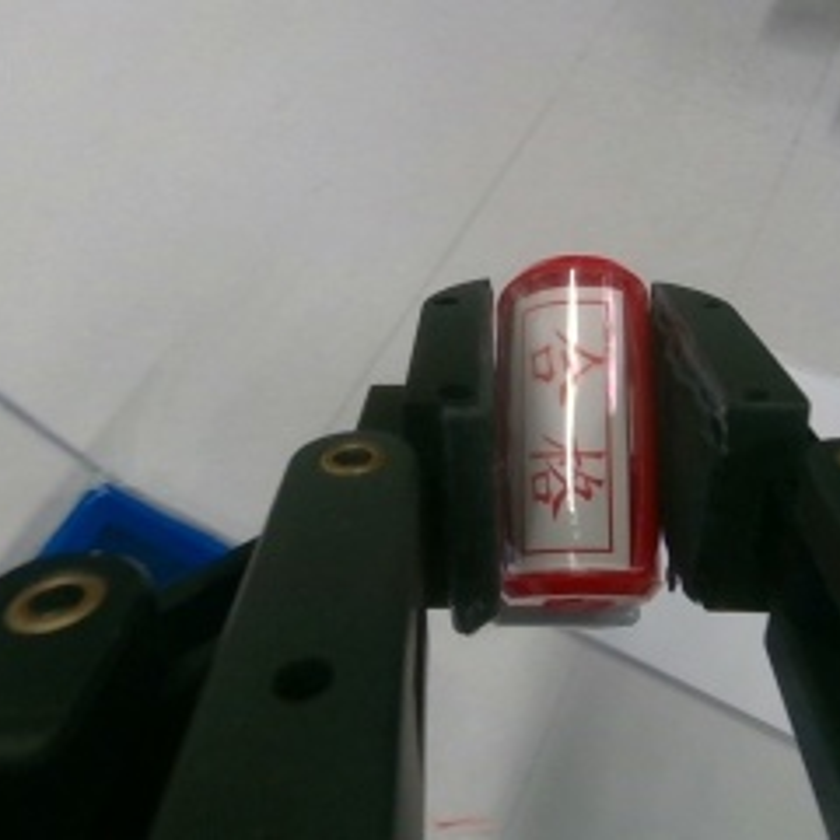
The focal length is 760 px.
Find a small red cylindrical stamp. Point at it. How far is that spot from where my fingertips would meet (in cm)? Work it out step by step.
Where the fingertips would meet: pixel (551, 387), depth ≈ 10.8 cm
Small red cylindrical stamp: pixel (575, 442), depth ≈ 10.1 cm
Ahead = object depth - fingertip depth = 10.1 - 10.8 = -0.7 cm
Right of the fingertips ≈ 0.3 cm
Down from the fingertips ≈ 0.8 cm
Total distance = √(ahead² + right² + down²) = √((-0.7)² + 0.3² + 0.8²) = 1.1 cm
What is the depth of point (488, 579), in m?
0.091
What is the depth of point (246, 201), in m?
0.258
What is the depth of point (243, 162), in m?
0.266
